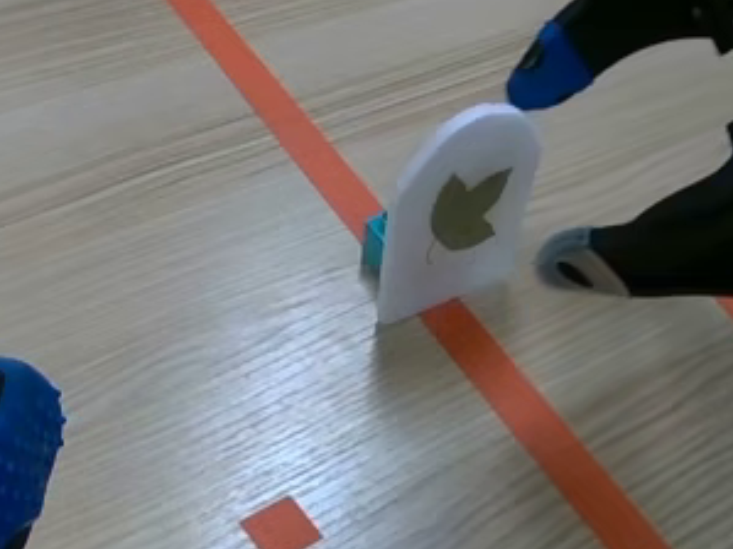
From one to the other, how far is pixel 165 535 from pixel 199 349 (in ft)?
0.24

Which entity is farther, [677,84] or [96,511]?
[677,84]

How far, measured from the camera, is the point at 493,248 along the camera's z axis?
14.02 inches

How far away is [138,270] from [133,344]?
0.111ft

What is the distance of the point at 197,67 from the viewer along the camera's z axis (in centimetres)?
43.8

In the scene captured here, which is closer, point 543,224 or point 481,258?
point 481,258

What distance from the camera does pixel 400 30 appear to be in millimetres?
465

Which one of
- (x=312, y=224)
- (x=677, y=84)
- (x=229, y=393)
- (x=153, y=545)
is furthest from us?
(x=677, y=84)

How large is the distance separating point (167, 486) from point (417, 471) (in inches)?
3.24

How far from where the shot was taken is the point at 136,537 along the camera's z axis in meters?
0.30

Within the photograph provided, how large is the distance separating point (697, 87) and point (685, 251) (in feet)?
0.64

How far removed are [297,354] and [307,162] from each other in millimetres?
97

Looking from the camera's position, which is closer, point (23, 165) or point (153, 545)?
point (153, 545)

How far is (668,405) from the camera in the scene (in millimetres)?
344

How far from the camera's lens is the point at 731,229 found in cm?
28.0

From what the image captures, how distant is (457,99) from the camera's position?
17.21 inches

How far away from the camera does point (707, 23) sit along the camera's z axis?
0.33m

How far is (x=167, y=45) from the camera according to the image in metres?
0.45

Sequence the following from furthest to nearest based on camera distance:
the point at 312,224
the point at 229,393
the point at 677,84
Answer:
the point at 677,84
the point at 312,224
the point at 229,393

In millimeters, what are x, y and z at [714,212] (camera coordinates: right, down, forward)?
(101, -18, 281)

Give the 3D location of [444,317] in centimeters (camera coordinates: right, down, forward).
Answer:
(2.9, 1.6, 36.3)

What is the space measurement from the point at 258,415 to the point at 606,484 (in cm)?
12.1

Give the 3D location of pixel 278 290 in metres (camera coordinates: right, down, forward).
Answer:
(-0.033, 0.006, 0.363)
